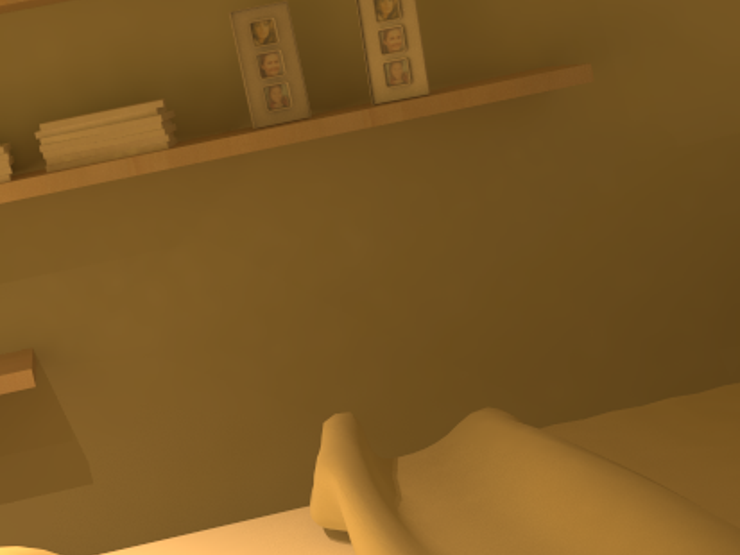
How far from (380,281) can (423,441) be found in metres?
0.41

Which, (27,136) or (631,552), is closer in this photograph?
(631,552)

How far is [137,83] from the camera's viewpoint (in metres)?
3.65

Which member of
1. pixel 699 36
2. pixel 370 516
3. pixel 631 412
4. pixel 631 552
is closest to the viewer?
pixel 631 552

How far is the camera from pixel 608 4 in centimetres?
385

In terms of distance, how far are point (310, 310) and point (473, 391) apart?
17.8 inches

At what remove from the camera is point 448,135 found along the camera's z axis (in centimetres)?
381

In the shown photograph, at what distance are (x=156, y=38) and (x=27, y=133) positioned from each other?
1.20 feet

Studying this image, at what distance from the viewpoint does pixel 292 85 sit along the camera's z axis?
356 cm

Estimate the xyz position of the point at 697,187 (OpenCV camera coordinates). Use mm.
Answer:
(799, -219, 3945)

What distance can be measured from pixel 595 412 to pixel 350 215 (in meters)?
0.79

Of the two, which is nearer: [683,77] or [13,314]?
[13,314]

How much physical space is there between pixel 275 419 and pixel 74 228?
2.17 feet

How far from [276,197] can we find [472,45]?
59 cm

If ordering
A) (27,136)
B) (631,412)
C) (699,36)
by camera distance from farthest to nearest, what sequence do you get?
(699,36) → (27,136) → (631,412)

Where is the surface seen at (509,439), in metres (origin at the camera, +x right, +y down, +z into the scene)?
(0.22, 0.25, 2.49)

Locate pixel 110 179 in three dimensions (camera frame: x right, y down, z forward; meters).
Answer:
(-0.55, -0.21, 3.36)

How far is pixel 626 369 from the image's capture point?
3963 millimetres

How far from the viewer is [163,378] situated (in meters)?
3.74

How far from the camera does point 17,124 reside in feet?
11.8

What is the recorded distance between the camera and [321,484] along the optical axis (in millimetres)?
2394

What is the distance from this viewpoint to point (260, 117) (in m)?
3.54
